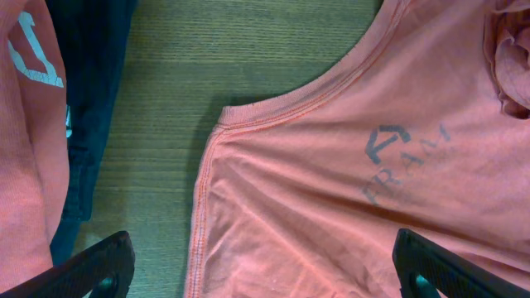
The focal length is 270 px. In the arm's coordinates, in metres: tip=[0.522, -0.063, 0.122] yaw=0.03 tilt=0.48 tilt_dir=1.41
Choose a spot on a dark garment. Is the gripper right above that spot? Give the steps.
Dark garment: at (91, 21)
Spot straight below the gripper: (249, 192)
Error right in the picture ~ -0.104 m
Error up in the picture ~ 0.115 m
Picture right, in the arm's axes = (cos(yaw), sin(yaw)) = (cos(0.03), sin(0.03)) = (1.000, 0.030)
Picture up, in the arm's axes = (-sin(yaw), cos(yaw)) = (-0.030, 1.000)
Move = error right * picture right + error up * picture up = -0.104 * (1.000, 0.030) + 0.115 * (-0.030, 1.000) = (-0.107, 0.112) m
New position = tip + move = (0.522, -0.063) + (-0.107, 0.112) = (0.415, 0.049) m
Distance to move = sqrt((-0.107)**2 + 0.112**2) = 0.155 m
Lined up (within 0.02 m)? 0.155 >= 0.02, so no
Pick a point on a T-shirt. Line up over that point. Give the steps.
T-shirt: at (385, 150)
Spot straight below the gripper: (249, 192)
Error right in the picture ~ 0.118 m
Error up in the picture ~ 0.035 m
Picture right, in the arm's axes = (cos(yaw), sin(yaw)) = (cos(0.03), sin(0.03)) = (1.000, 0.030)
Picture up, in the arm's axes = (-sin(yaw), cos(yaw)) = (-0.030, 1.000)
Move = error right * picture right + error up * picture up = 0.118 * (1.000, 0.030) + 0.035 * (-0.030, 1.000) = (0.117, 0.039) m
New position = tip + move = (0.522, -0.063) + (0.117, 0.039) = (0.639, -0.024) m
Distance to move = sqrt(0.117**2 + 0.039**2) = 0.123 m
Lined up before the move (within 0.02 m)? 0.123 >= 0.02, so no
